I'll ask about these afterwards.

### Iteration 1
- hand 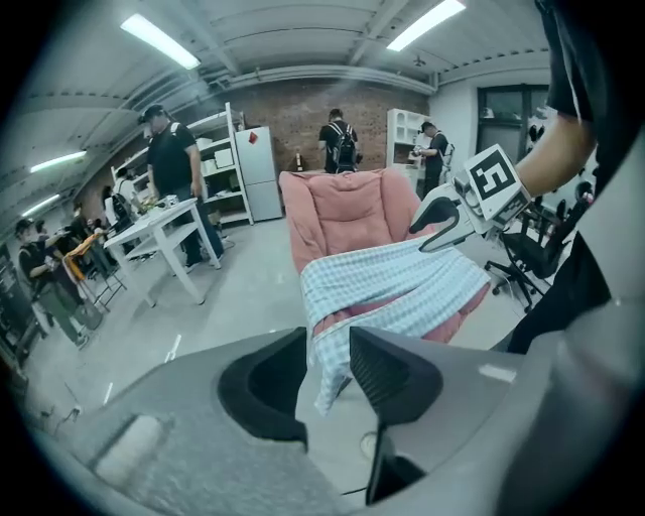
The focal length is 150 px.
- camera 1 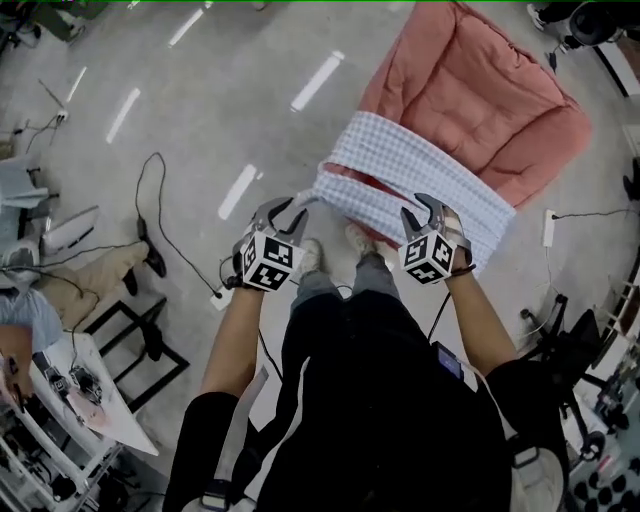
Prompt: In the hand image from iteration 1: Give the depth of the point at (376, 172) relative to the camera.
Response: 0.73m

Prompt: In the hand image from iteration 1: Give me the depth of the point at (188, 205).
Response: 1.04m


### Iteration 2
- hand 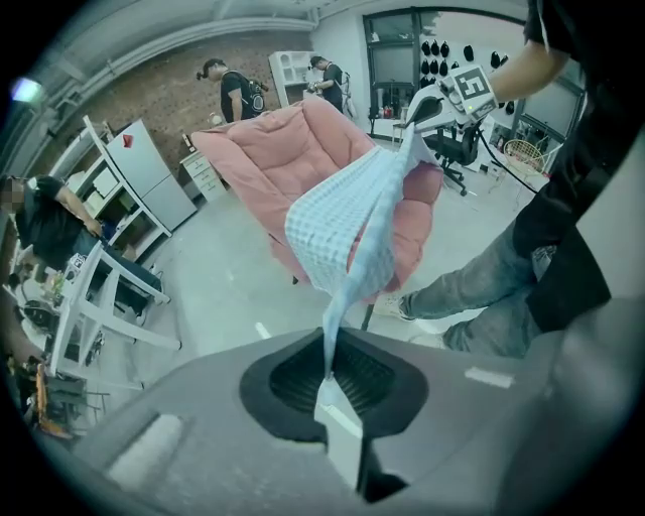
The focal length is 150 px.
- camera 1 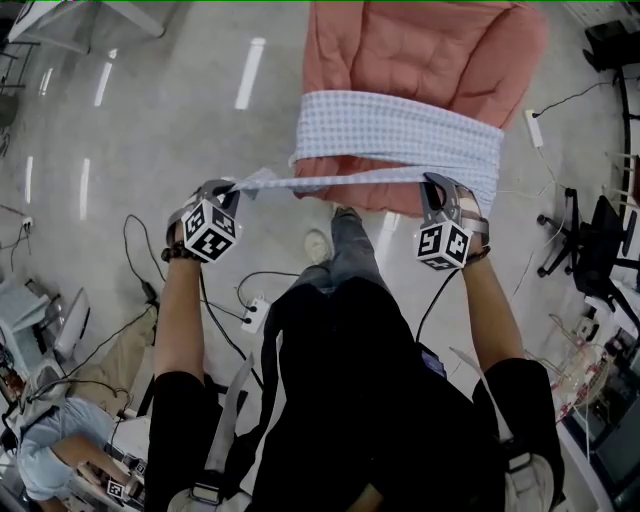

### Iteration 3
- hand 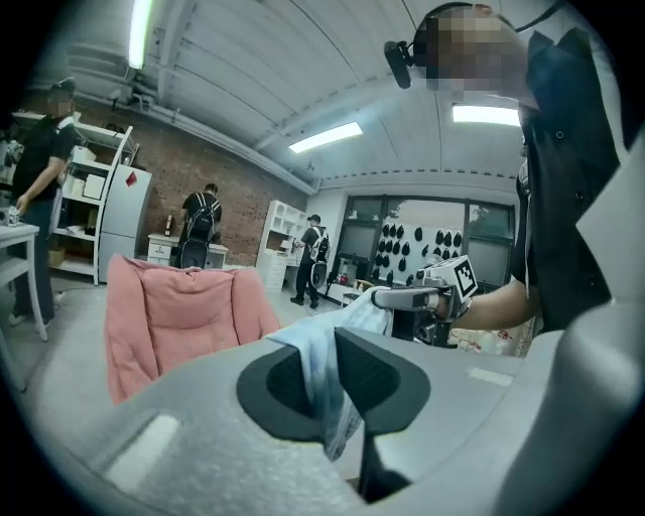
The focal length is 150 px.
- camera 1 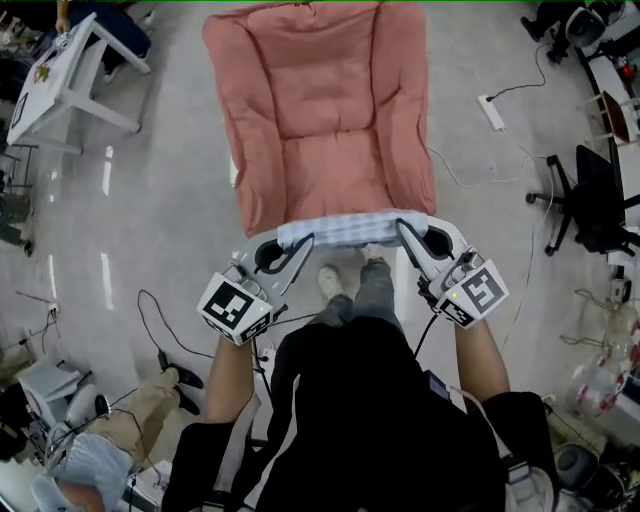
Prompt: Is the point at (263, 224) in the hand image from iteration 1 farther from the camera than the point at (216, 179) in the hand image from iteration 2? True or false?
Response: true

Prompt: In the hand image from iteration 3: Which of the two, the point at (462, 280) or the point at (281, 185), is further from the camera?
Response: the point at (281, 185)

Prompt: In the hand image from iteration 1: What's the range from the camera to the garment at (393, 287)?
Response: 0.42m

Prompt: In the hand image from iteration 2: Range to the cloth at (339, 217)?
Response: 0.35m

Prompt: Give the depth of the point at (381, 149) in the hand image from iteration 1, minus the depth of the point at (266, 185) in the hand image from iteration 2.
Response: 2.37m

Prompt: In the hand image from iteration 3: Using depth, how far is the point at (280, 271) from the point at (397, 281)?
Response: 2.40m

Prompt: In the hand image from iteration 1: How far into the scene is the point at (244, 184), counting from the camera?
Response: 2.20m

